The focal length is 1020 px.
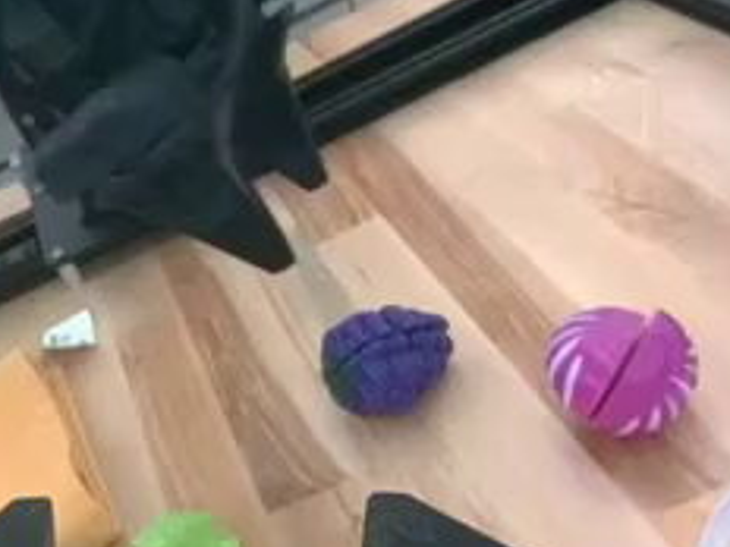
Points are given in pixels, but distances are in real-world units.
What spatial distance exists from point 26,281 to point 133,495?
9.52 inches

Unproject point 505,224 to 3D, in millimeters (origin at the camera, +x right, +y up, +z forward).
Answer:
(71, 25, 589)

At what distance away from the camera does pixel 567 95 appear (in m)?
0.676

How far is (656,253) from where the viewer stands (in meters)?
0.539

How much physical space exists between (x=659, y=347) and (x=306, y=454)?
0.523 ft

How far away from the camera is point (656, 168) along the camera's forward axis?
592 millimetres

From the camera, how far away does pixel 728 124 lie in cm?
60.4

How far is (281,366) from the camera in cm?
54.8

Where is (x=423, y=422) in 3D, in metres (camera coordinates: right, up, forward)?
(0.025, -0.069, 0.488)

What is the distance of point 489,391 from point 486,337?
0.035m

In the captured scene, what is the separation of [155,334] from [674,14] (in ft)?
1.254

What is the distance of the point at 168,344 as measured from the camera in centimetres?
59.2

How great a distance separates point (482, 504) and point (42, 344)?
0.314 metres

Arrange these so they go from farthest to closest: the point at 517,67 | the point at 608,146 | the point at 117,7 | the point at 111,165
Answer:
the point at 517,67, the point at 608,146, the point at 117,7, the point at 111,165

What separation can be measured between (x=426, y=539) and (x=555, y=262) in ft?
1.535

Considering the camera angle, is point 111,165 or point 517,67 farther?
point 517,67

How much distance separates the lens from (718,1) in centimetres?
67.8

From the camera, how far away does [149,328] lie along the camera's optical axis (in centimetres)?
60.8

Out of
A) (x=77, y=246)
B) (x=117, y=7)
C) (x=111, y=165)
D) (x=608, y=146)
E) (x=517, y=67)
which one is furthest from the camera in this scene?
(x=517, y=67)

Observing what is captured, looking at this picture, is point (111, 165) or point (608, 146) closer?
point (111, 165)

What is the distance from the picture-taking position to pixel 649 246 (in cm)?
54.2

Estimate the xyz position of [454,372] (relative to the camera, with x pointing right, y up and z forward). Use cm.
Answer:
(4.0, -4.8, 50.9)

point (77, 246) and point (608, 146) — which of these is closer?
point (608, 146)
